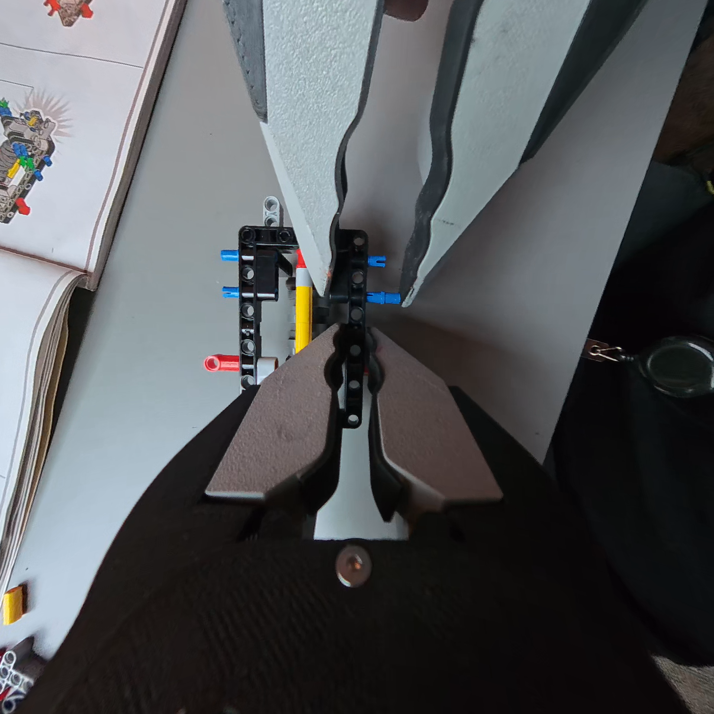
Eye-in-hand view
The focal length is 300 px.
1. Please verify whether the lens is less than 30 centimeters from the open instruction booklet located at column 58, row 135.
Yes
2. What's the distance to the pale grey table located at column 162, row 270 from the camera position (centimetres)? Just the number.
17.9
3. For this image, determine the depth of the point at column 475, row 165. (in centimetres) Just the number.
8.7
